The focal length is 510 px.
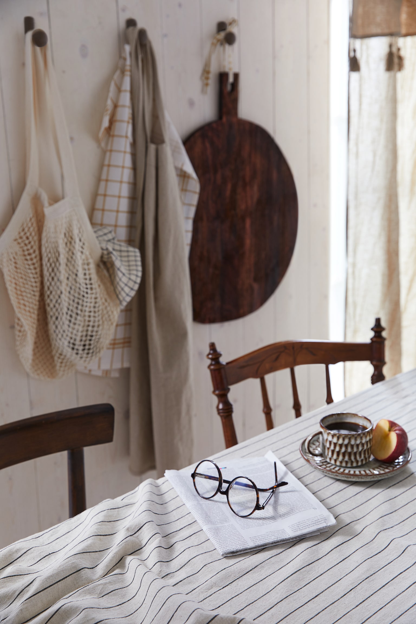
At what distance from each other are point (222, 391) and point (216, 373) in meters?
0.04

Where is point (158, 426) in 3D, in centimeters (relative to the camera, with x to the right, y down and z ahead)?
(-14, 33, 150)

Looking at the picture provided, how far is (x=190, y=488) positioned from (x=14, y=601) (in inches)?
11.4

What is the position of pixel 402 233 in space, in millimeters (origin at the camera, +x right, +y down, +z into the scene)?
(789, -318, 2092)

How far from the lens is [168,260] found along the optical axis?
1.45 m

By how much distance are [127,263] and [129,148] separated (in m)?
0.33

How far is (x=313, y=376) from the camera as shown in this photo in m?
2.11

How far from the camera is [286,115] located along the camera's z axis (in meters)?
1.82

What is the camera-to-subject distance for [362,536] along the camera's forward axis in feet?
2.25

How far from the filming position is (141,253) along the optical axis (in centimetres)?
147

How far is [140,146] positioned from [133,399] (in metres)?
0.73

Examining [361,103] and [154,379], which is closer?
[154,379]

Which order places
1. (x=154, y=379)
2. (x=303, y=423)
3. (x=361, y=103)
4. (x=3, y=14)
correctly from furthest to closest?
(x=361, y=103), (x=154, y=379), (x=3, y=14), (x=303, y=423)

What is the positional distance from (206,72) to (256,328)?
0.87 meters

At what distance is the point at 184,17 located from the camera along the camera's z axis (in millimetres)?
1527

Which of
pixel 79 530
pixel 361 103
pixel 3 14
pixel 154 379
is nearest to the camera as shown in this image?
pixel 79 530

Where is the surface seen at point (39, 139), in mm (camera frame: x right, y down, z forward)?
(-421, -430, 1285)

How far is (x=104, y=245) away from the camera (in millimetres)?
1327

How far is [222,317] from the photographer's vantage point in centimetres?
175

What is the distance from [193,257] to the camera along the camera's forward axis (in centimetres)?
166

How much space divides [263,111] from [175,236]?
630 millimetres

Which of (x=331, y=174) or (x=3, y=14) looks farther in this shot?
(x=331, y=174)

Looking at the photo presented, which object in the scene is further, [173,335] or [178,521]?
[173,335]
